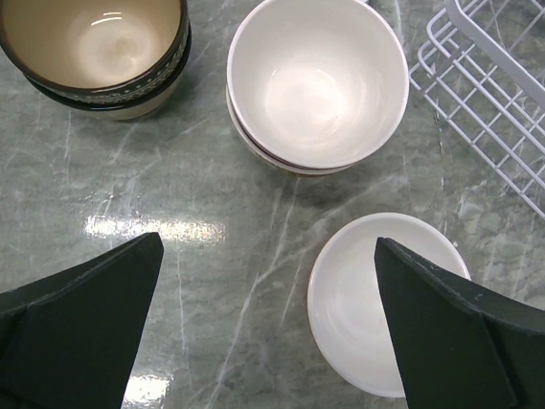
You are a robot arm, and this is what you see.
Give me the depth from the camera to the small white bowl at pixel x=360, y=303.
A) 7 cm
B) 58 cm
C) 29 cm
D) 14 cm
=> C
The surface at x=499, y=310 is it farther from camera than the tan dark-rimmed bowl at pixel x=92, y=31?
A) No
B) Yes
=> A
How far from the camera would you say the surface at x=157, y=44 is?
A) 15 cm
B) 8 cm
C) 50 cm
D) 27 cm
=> D
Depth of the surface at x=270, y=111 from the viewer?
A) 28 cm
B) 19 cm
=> A
